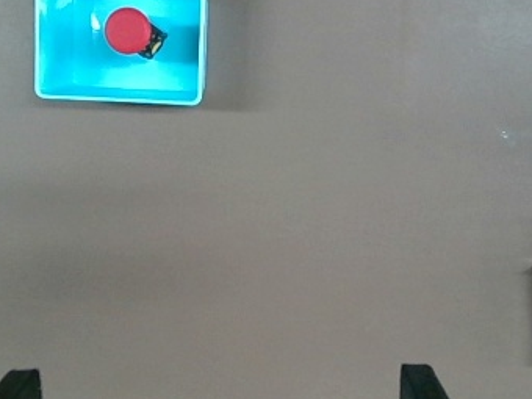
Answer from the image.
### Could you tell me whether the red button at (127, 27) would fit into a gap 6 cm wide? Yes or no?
Yes.

